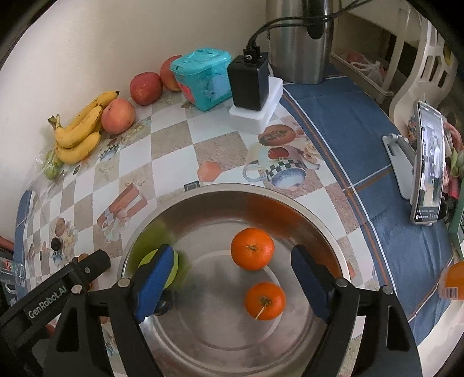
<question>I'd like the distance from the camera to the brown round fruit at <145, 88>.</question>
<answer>27.2cm.</answer>
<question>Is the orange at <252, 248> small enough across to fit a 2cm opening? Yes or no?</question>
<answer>No.</answer>
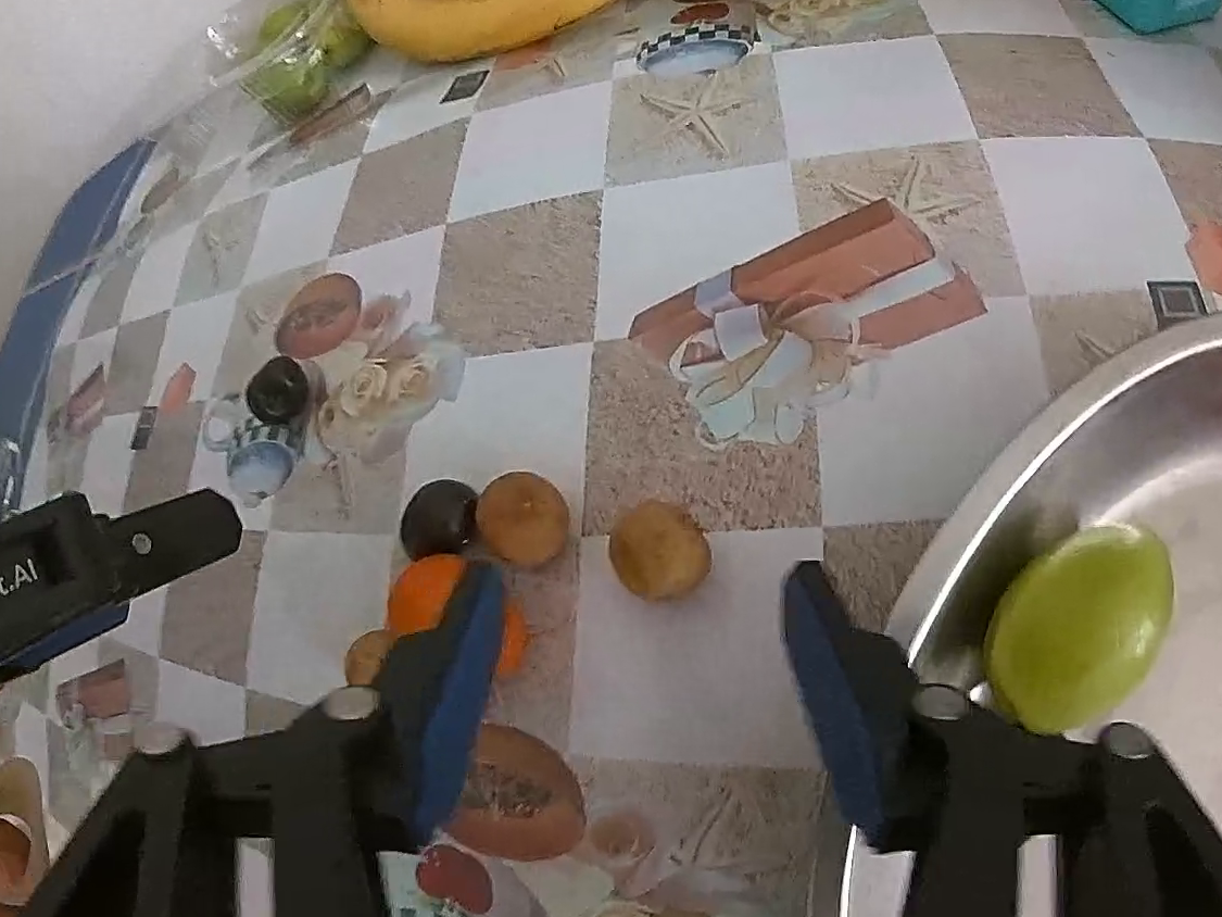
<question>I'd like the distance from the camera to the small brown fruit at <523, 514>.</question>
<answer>17.1cm.</answer>
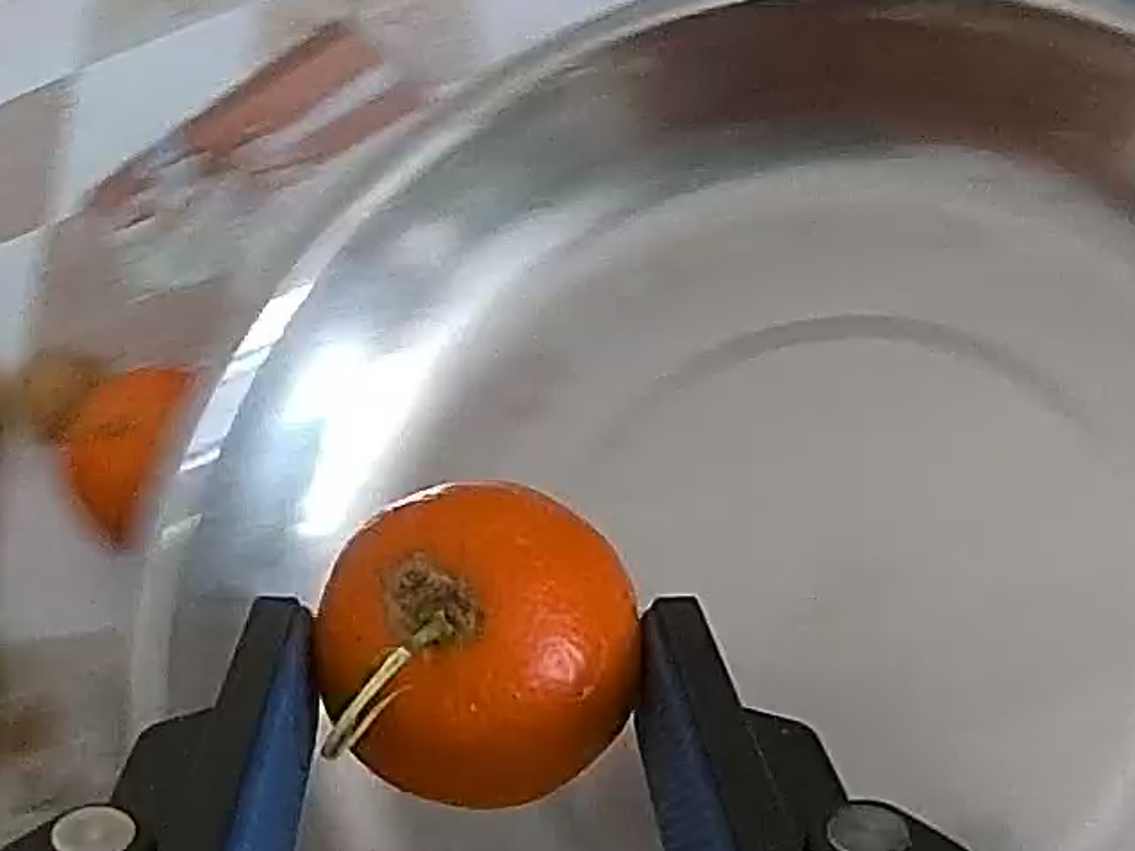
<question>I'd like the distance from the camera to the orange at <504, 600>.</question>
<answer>10.7cm.</answer>
